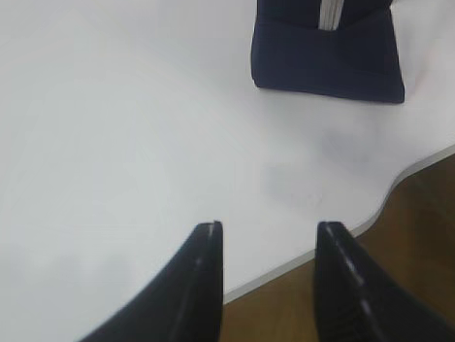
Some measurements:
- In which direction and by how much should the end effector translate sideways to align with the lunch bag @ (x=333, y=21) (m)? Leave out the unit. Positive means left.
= -0.050
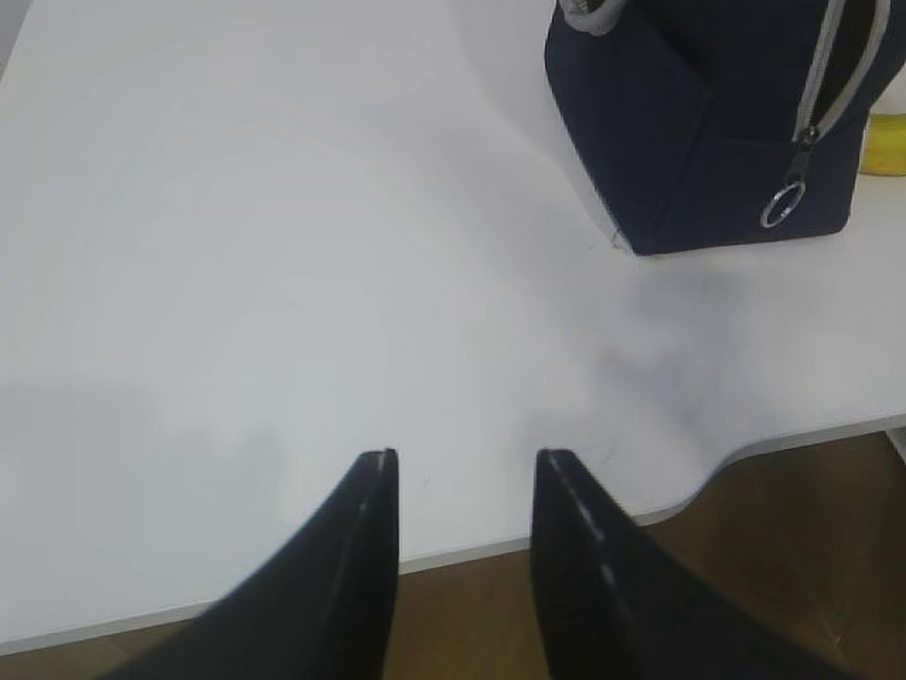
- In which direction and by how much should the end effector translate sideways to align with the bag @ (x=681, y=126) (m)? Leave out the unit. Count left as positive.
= -0.122
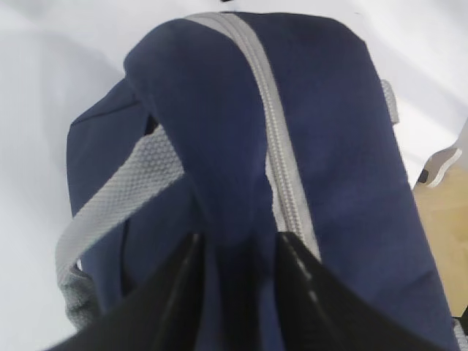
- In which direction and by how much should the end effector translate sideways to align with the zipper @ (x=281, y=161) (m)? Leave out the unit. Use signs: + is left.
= -0.014
